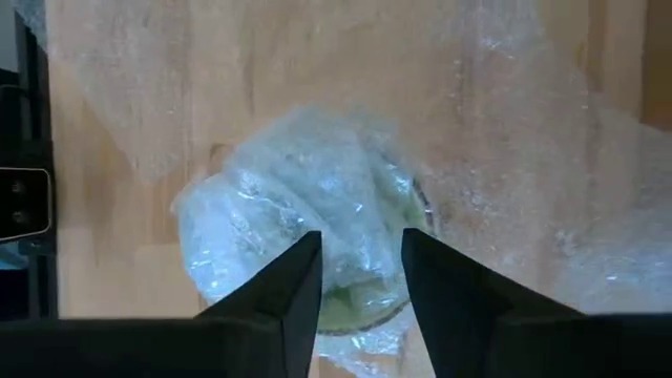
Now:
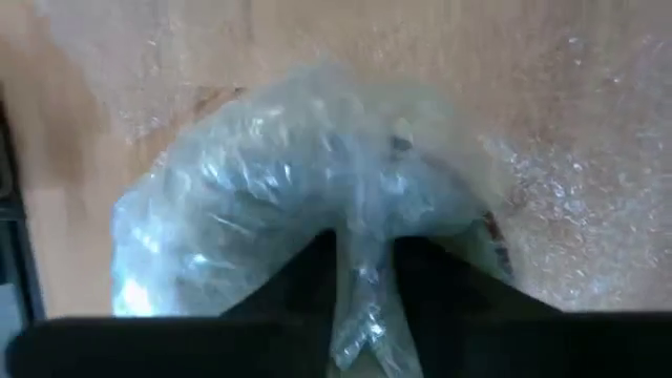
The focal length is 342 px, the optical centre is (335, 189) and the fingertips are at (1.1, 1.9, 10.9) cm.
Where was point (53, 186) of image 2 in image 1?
[84, 225]
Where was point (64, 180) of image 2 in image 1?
[93, 221]
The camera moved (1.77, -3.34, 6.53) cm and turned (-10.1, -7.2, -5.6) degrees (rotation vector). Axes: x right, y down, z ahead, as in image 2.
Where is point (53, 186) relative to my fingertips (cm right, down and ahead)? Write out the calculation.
In image 1: (84, 225)
Lens distortion: small
Without the rotation = (84, 225) rotated by (10.1, 7.2, 5.6) degrees = (145, 143)
Shift in x = 145 − 53 = 92 px
Pixels from centre = 145 − 335 = -190 px
Depth = (focal length × move right − pixels from centre × move ahead) ÷ shift = (342 × 1.77 − (-190) × 6.53) ÷ 92 = (605.34 − (-1240.7)) ÷ 92 = 1846.04 ÷ 92 = 20.1 cm
Right of the camera ≈ -16.8 cm
Down from the camera ≈ -0.2 cm
From the fingertips = (right, down, depth) − fingertips = (-16.8, -0.2, 20.1) − (1.1, 1.9, 10.9) = (-17.9, -2.1, 9.2) cm
Would closing now pinch that exact spot? no
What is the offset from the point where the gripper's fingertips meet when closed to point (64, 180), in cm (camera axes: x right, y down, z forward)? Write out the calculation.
In image 1: (93, 221)
Lens distortion: small
Without the rotation = (93, 221) rotated by (10.1, 7.2, 5.6) degrees = (153, 140)
Shift in x = 153 − 64 = 89 px
Pixels from centre = 153 − 335 = -182 px
Depth = (focal length × move right − pixels from centre × move ahead) ÷ shift = (342 × 1.77 − (-182) × 6.53) ÷ 89 = (605.34 − (-1188.46)) ÷ 89 = 1793.8 ÷ 89 = 20.2 cm
Right of the camera ≈ -16.2 cm
Down from the camera ≈ -0.6 cm
From the fingertips = (right, down, depth) − fingertips = (-16.2, -0.6, 20.2) − (1.1, 1.9, 10.9) = (-17.3, -2.5, 9.3) cm
Would closing now pinch that exact spot? no
